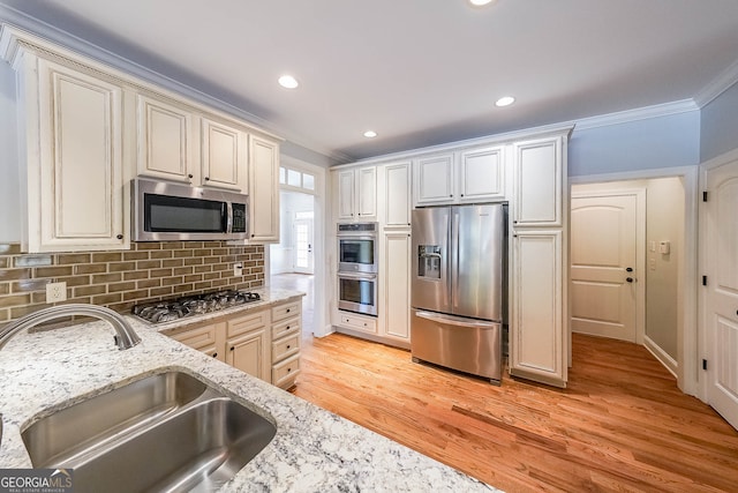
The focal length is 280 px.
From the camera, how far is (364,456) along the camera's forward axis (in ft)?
2.21

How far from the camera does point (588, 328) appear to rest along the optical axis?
13.0ft

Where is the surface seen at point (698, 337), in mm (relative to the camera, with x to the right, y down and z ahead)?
(2791, 772, 2363)

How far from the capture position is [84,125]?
150 centimetres

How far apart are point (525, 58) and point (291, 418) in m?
2.39

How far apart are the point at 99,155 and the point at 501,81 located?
8.80 ft

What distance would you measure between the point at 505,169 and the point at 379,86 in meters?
1.42

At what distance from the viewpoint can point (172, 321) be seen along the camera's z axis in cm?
171

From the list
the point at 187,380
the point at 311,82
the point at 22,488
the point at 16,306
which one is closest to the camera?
the point at 22,488

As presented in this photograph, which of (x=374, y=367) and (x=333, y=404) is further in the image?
(x=374, y=367)

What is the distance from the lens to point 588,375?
2809 mm

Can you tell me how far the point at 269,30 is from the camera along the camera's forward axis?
1610mm

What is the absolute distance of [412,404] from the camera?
7.66 ft

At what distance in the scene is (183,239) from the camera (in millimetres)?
1826

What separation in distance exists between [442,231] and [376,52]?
170 centimetres

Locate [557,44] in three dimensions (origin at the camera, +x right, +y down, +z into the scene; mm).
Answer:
(1158, -1239, 1712)

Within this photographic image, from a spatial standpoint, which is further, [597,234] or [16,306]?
[597,234]

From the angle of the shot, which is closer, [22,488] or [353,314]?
[22,488]

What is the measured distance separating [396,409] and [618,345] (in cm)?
325

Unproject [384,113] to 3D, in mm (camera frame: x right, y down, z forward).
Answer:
(151, -1289, 2709)

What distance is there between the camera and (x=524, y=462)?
5.75ft

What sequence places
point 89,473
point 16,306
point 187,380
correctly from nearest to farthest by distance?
point 89,473
point 187,380
point 16,306

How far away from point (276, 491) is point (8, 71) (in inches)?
96.7
